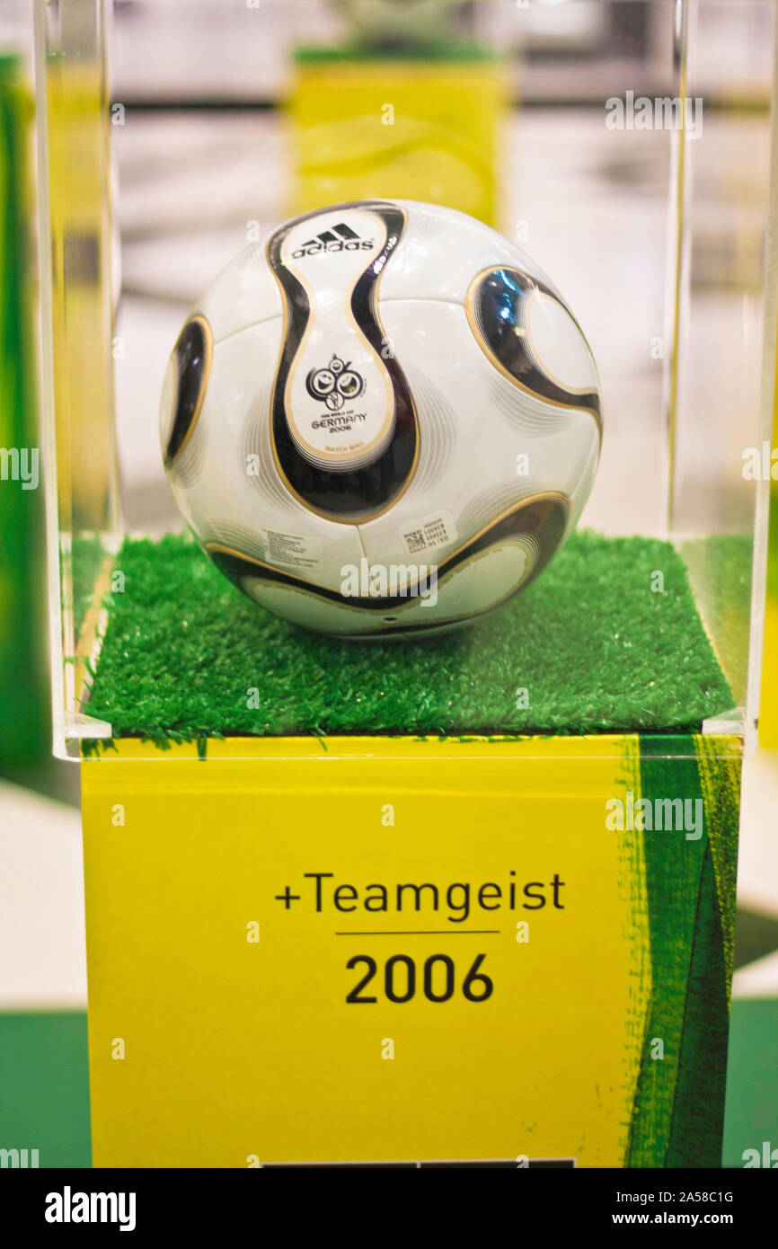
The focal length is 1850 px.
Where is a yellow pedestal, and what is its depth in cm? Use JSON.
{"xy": [407, 951], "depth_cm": 92.1}
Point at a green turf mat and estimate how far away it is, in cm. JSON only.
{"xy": [412, 686], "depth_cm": 96.5}
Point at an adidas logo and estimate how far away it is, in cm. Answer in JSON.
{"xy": [333, 243], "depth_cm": 93.2}
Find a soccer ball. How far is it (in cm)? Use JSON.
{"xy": [383, 421], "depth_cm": 90.1}
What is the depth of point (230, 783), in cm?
90.7
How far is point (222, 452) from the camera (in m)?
0.938
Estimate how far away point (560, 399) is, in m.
0.935
